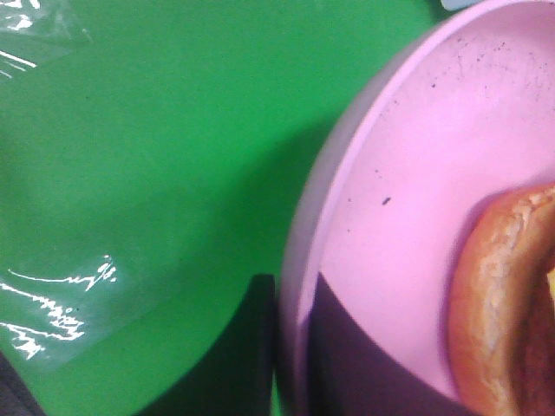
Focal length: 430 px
Range to the bun at (498,303) (mm)? Number only.
Answer: 152
Range to the surface at (35,376) (mm)? Number only.
Answer: 228
Along the viewing direction, how far away is the surface at (99,209) (mm)? Number only.
Answer: 235
quick check: the surface at (447,136) or the surface at (197,35) closer to cam?
Answer: surface at (447,136)
Nearer to camera: the surface at (152,230), or the surface at (376,367)?
Answer: surface at (376,367)
Estimate how far from the lens the surface at (89,159) is. Give it in mm. Number only.
Answer: 230
